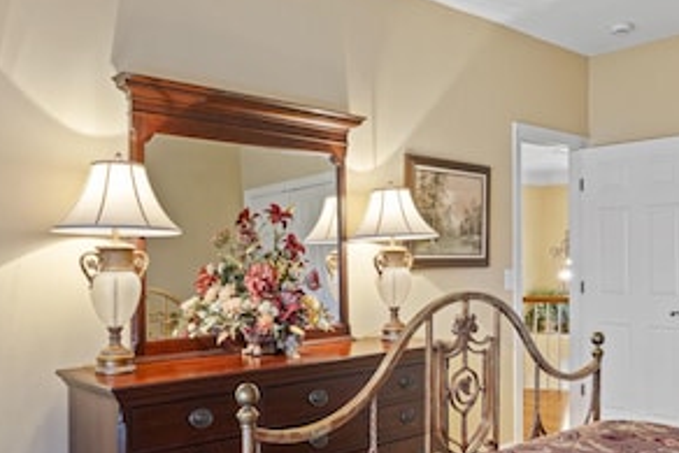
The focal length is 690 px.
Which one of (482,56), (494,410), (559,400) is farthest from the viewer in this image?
(559,400)

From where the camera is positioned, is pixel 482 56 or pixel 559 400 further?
pixel 559 400

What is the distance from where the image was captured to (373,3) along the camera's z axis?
11.9 ft

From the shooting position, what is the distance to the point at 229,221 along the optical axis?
291 centimetres

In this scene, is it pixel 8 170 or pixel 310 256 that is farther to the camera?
pixel 310 256

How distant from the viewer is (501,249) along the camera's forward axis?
4.29 meters

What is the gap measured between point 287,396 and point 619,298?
2.98 m

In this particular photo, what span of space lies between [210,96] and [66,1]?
0.64m

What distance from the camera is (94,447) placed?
2.26m

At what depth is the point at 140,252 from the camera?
261cm

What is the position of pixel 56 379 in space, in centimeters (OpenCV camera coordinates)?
(-104, 57, 248)

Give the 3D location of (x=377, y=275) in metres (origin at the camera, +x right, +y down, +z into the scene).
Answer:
(0.19, 0.25, 3.47)

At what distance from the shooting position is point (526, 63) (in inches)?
178

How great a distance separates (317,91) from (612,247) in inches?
98.0

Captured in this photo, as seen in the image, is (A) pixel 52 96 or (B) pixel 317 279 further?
(B) pixel 317 279

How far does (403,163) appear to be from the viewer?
3.76 metres

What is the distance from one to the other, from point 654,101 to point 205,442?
383cm

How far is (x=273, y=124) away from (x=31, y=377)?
1.45 metres

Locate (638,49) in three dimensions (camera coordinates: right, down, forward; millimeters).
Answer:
(2021, -1191, 4792)

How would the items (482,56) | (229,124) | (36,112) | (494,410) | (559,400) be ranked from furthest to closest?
(559,400)
(482,56)
(229,124)
(36,112)
(494,410)

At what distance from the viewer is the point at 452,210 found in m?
4.00

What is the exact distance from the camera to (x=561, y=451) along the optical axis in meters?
1.88

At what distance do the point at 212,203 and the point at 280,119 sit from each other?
52 cm
